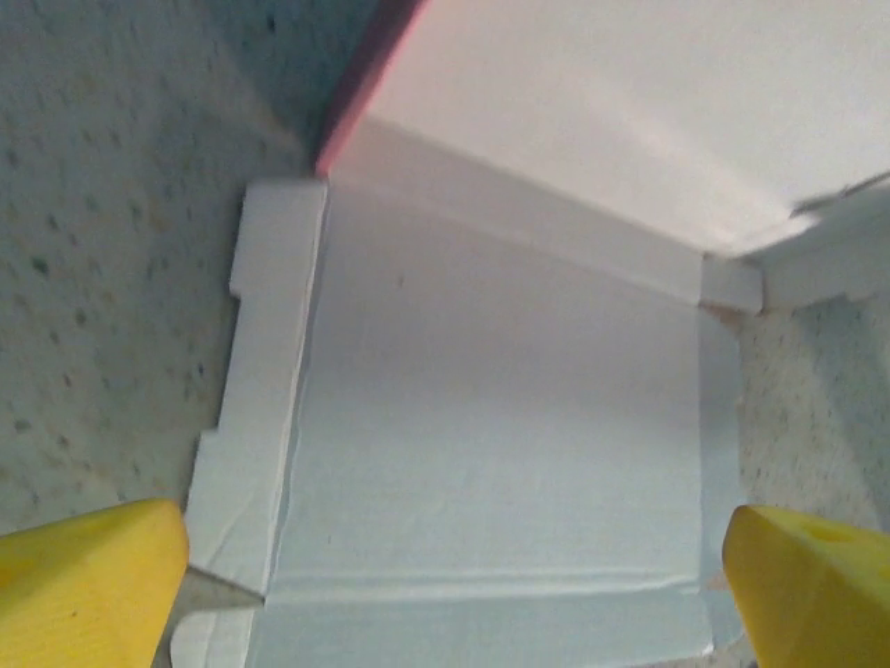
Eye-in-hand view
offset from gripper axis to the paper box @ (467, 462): Right: 1 centimetre; down: 5 centimetres.
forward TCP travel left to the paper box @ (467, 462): 8 centimetres.
